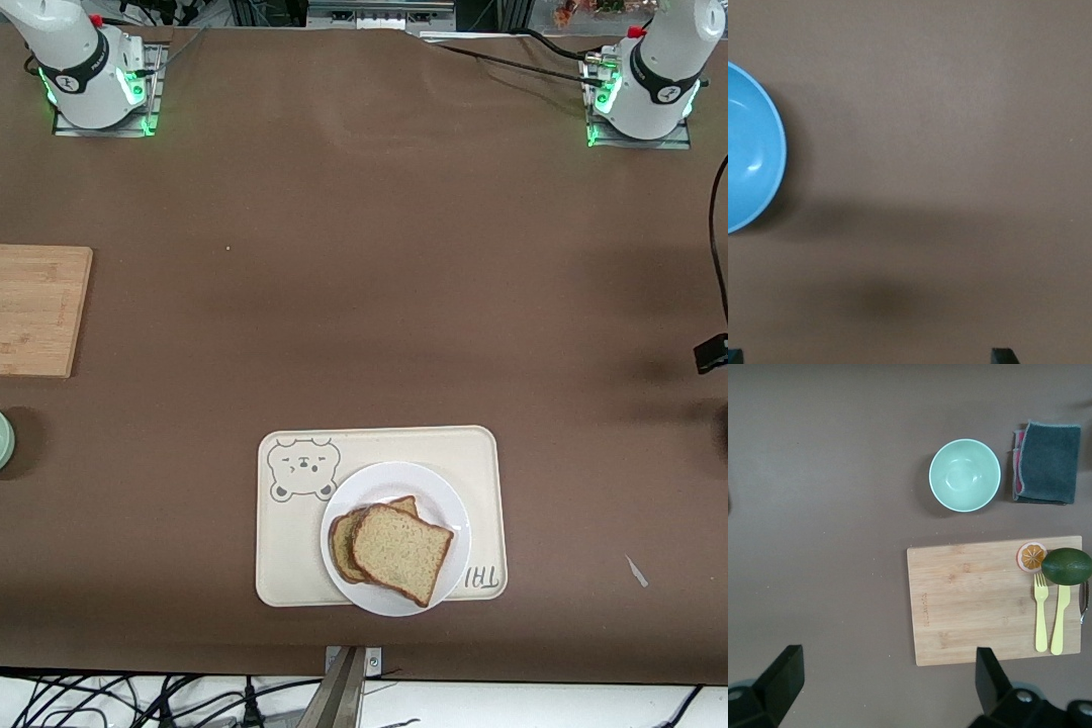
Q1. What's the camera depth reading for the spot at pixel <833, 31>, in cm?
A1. 34.7 centimeters

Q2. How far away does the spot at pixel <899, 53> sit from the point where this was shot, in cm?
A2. 35.1 centimeters

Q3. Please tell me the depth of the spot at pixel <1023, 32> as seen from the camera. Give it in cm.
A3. 35.5 centimeters

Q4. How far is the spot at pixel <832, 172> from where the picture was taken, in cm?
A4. 35.7 centimeters

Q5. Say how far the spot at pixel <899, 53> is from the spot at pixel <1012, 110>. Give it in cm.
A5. 10.7 centimeters

